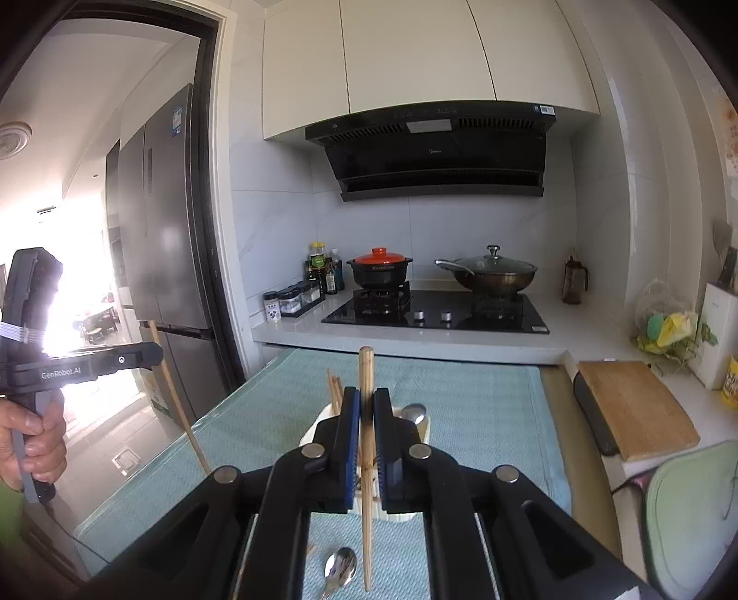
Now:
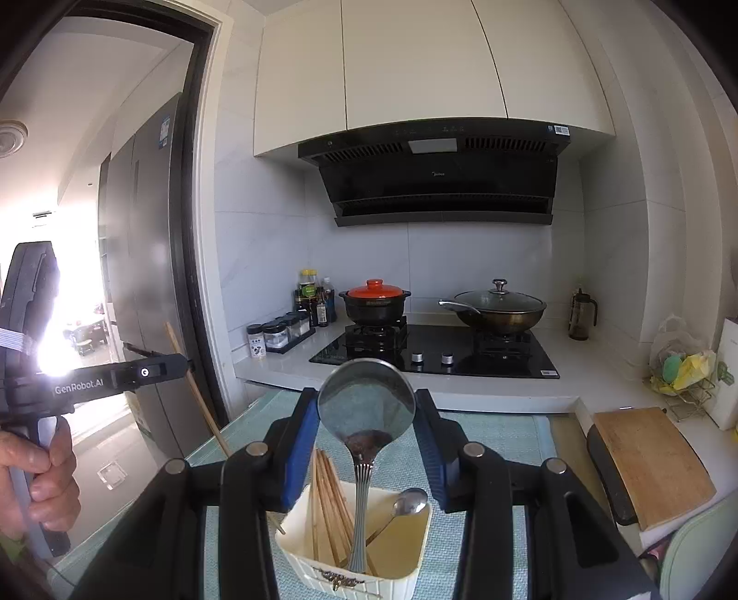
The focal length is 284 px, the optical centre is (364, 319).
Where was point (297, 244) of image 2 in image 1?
[306, 219]
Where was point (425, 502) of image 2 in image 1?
[423, 414]
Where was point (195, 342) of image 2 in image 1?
[215, 310]
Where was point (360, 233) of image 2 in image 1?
[364, 207]
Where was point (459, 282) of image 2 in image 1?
[458, 250]
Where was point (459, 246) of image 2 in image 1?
[457, 217]
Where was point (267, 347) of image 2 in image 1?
[282, 312]
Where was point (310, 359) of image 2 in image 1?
[322, 320]
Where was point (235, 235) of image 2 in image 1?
[250, 211]
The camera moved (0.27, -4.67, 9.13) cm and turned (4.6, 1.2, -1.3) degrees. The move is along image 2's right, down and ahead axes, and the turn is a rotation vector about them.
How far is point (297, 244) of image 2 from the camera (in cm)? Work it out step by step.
Same point in image 1: (306, 219)
Lens distortion: small
Corrected for the turn = (306, 219) rotated by (-4.6, -1.2, 1.3) degrees = (303, 242)
Parallax in x = 303 − 297 = 6 px, too small to triangulate
Depth by eye ≈ 121.0 cm
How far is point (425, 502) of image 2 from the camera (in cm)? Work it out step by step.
Same point in image 1: (423, 414)
Lens distortion: too large to triangulate
Depth by eye ≈ 27.9 cm
